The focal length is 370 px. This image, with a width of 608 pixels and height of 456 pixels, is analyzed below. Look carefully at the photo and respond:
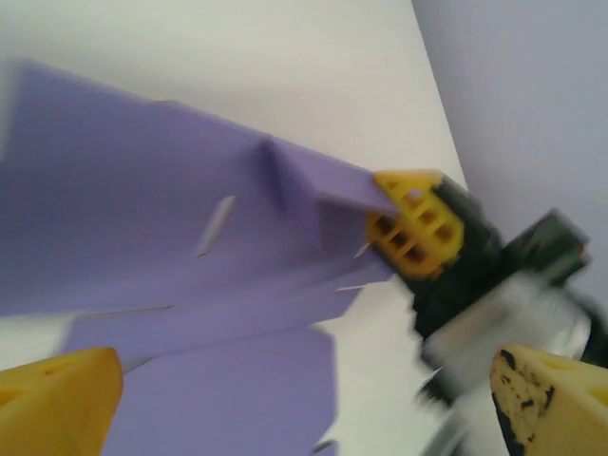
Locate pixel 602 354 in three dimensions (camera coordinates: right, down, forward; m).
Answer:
(0.158, 0.066, 0.193)

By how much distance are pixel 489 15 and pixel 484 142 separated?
0.21 meters

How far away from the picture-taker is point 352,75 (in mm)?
467

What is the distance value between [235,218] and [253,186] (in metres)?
0.04

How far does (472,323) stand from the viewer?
182mm

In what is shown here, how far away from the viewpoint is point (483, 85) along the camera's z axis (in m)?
0.63

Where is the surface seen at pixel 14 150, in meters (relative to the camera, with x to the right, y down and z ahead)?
(-0.162, -0.044, 0.209)

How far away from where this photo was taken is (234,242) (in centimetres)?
29.9

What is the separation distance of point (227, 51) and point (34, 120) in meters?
0.17

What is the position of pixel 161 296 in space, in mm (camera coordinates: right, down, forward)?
(-94, 47, 251)

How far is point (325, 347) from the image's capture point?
0.35 metres

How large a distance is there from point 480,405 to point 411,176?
122 mm

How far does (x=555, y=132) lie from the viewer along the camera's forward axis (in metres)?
0.57

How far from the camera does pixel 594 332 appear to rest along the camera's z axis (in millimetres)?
197

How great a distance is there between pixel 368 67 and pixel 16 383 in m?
0.51

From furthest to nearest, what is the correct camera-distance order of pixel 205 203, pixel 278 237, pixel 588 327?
pixel 278 237 > pixel 205 203 > pixel 588 327

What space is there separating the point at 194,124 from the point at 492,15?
575 millimetres

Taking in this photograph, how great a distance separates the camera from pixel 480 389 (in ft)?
0.47

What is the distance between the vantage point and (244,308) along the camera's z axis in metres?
0.29

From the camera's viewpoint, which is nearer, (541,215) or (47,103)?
(47,103)

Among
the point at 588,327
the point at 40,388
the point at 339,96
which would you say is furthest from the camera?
the point at 339,96

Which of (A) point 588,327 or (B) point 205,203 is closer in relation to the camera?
(A) point 588,327

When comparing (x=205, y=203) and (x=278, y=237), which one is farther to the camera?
(x=278, y=237)
